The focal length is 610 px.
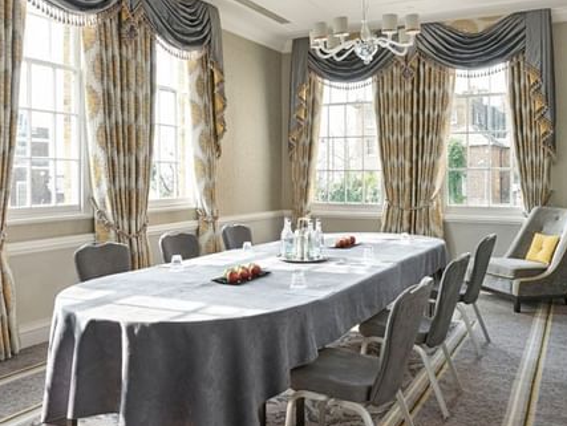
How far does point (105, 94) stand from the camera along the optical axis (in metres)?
4.87

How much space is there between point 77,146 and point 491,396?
11.6 feet

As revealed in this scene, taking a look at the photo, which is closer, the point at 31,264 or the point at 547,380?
the point at 547,380

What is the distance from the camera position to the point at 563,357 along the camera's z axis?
13.9 ft

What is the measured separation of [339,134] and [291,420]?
5.52 m

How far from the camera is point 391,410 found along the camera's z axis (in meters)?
3.30

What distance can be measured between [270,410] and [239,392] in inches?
46.8

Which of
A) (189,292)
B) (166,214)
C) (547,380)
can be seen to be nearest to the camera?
(189,292)

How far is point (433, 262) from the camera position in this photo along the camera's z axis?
432 centimetres

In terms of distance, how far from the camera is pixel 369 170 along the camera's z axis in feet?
24.8

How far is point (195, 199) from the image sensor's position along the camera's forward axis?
6.26 meters

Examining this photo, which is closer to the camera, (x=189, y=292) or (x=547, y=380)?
(x=189, y=292)

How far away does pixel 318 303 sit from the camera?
102 inches

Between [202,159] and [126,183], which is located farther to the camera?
[202,159]

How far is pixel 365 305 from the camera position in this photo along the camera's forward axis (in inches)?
121

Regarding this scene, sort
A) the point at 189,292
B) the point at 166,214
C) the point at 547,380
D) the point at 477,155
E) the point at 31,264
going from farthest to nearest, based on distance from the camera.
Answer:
the point at 477,155 → the point at 166,214 → the point at 31,264 → the point at 547,380 → the point at 189,292

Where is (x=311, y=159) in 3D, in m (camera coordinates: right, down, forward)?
(0.35, -0.67, 7.64)

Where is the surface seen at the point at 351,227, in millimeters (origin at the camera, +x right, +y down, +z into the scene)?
(839, 178, 7578)

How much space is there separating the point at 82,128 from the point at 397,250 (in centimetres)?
269

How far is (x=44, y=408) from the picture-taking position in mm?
2411

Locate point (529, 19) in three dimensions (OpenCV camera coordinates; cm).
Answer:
(260, -205, 640)

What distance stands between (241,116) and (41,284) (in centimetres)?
327

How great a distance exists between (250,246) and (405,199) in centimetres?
331
